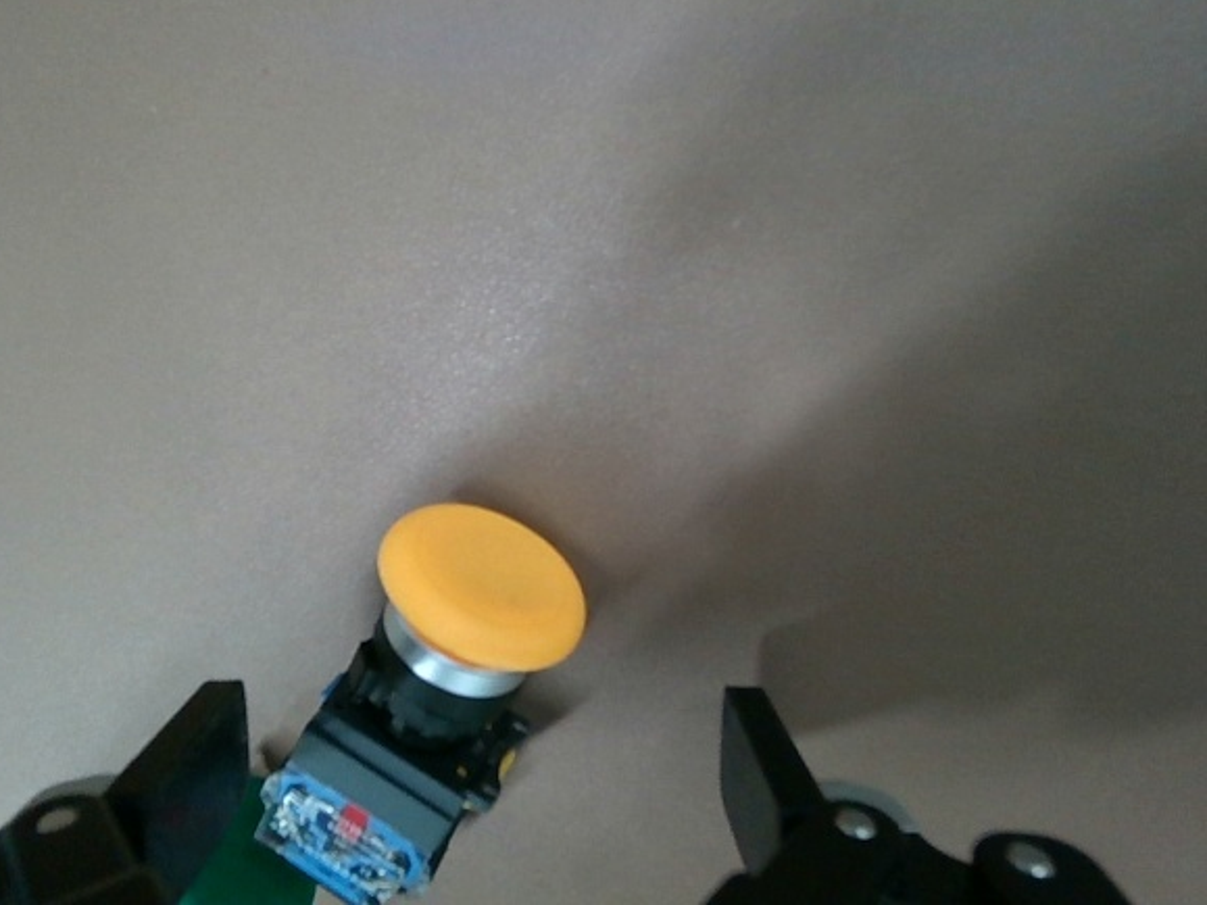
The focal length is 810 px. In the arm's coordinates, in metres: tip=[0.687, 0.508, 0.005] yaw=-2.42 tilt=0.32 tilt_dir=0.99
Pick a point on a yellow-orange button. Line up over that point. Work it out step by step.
Yellow-orange button: pixel (467, 632)
Spot straight below the gripper: (492, 701)
Gap right in the picture ≈ 0.006 m, ignoring height (the point only appears left of the landing spot because of the viewpoint)
Gap up in the picture ≈ 0.028 m
Picture right, in the arm's axes = (cos(yaw), sin(yaw)) = (cos(-2.42), sin(-2.42)) = (-0.751, -0.661)
Picture up, in the arm's axes = (-sin(yaw), cos(yaw)) = (0.661, -0.751)
Move = gap right × picture right + gap up × picture up = 0.006 × (-0.751, -0.661) + 0.028 × (0.661, -0.751) = (0.014, -0.025) m
Target = tip + move = (0.687, 0.508) + (0.014, -0.025) = (0.701, 0.483) m
Length of the move = √(0.014² + (-0.025)²) = 0.029 m
Lined up to begin with (within 0.02 m)? 0.029 ≥ 0.02, so no
